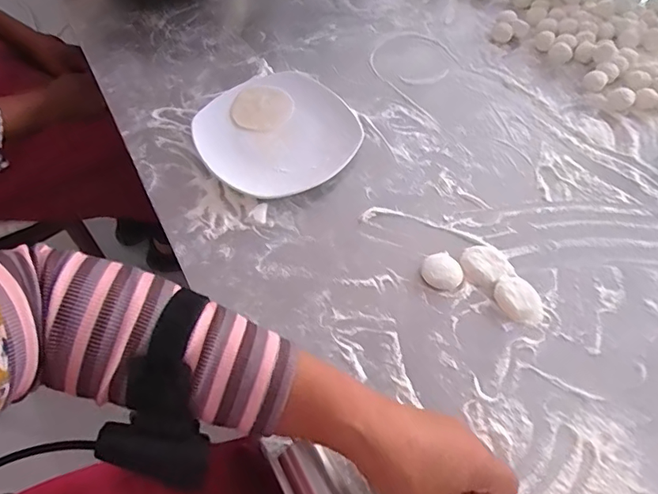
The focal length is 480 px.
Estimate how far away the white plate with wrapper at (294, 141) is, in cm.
56.3
